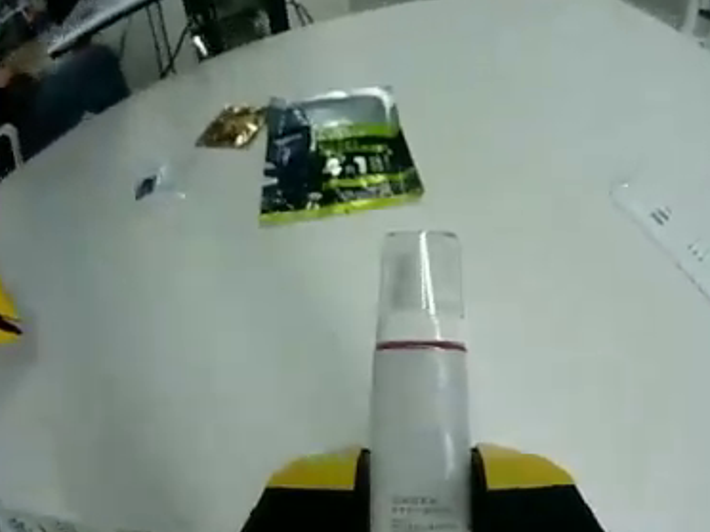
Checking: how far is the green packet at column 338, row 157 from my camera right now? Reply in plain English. About 31.0 centimeters from the camera.
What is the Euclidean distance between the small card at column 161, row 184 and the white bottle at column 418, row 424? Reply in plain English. Looks like 31.4 centimeters.
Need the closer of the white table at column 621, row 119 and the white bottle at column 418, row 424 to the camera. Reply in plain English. It's the white bottle.
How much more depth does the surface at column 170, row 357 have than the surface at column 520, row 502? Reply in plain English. That's about 15.8 centimeters.
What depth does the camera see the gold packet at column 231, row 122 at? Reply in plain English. Somewhere near 36.0 centimeters.
